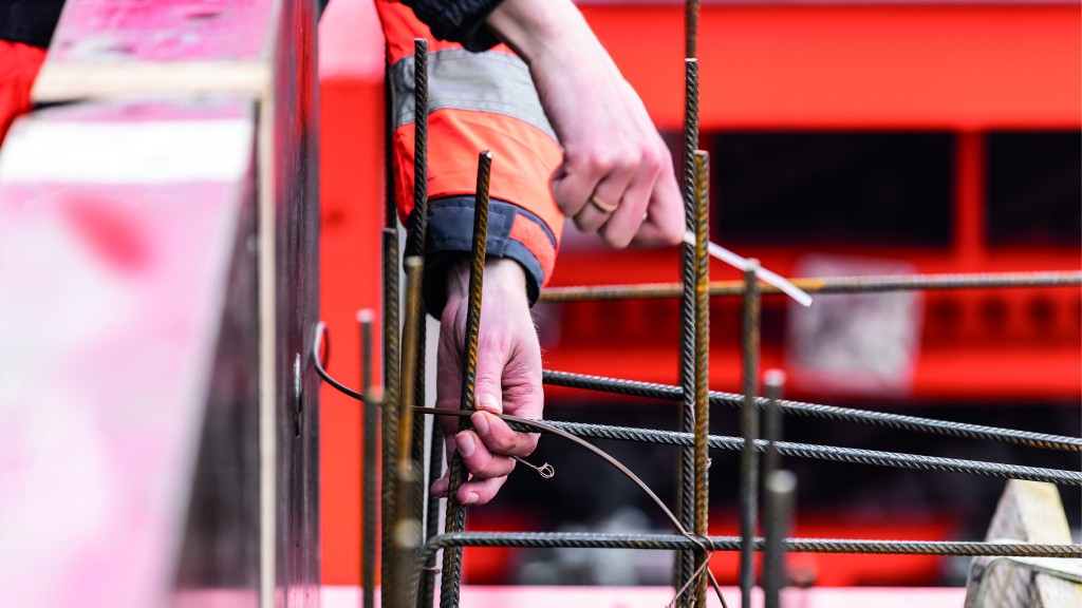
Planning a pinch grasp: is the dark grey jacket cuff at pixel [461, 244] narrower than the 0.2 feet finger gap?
No.
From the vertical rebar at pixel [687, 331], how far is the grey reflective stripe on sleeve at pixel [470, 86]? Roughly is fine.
1 foot.
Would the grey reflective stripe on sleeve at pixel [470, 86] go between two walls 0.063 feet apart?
No.
